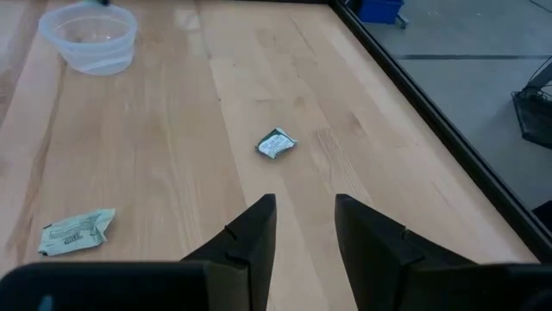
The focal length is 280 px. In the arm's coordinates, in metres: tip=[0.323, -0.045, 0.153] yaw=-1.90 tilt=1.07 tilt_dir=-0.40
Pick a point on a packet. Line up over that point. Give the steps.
Packet: pixel (276, 144)
Spot straight below the gripper: (263, 304)
Gap right in the picture: about 0.008 m
Gap up in the picture: about 0.175 m
Picture right, in the arm's axes = (cos(yaw), sin(yaw)) = (cos(-1.90), sin(-1.90)) = (-0.323, -0.946)
Picture up, in the arm's axes = (-sin(yaw), cos(yaw)) = (0.946, -0.323)
Move = gap right * picture right + gap up * picture up = 0.008 * (-0.323, -0.946) + 0.175 * (0.946, -0.323) = (0.163, -0.064) m
New position = tip + move = (0.323, -0.045) + (0.163, -0.064) = (0.486, -0.109) m
Distance to move = sqrt(0.163^2 + (-0.064)^2) = 0.175 m
Already lined up (within 0.02 m)? 0.175 >= 0.02, so no
